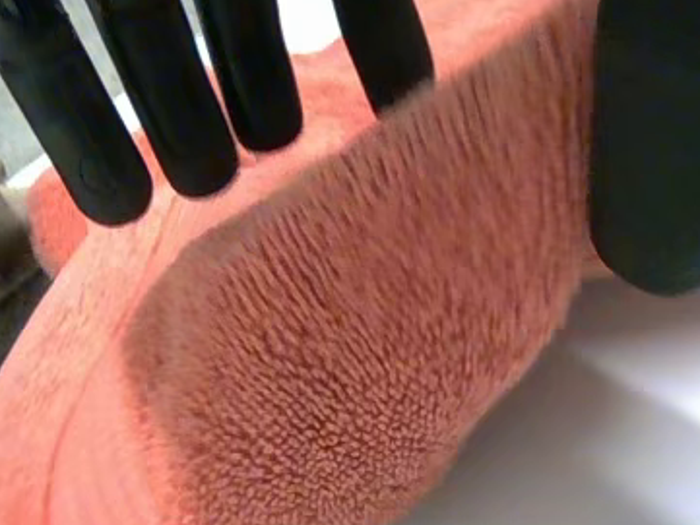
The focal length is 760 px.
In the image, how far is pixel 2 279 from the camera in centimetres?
31.4

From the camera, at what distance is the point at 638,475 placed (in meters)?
0.16

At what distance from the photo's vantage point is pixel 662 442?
0.527 feet

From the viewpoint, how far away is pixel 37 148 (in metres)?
0.65

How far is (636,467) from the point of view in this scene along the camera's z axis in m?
0.16

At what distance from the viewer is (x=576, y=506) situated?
0.16 m

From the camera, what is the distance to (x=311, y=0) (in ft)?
1.82
